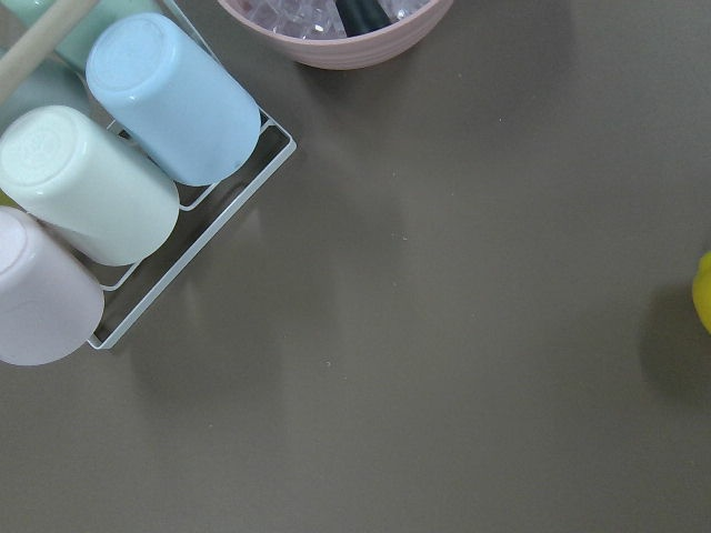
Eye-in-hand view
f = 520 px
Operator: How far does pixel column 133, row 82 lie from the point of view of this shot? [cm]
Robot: 26.9 centimeters
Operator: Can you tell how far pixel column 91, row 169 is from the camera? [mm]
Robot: 275 millimeters
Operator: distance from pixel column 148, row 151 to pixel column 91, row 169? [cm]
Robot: 4.1 centimeters
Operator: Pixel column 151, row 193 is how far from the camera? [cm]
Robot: 31.3 centimeters
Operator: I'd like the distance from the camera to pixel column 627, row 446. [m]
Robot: 0.357 meters
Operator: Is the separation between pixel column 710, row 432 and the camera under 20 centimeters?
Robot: nope
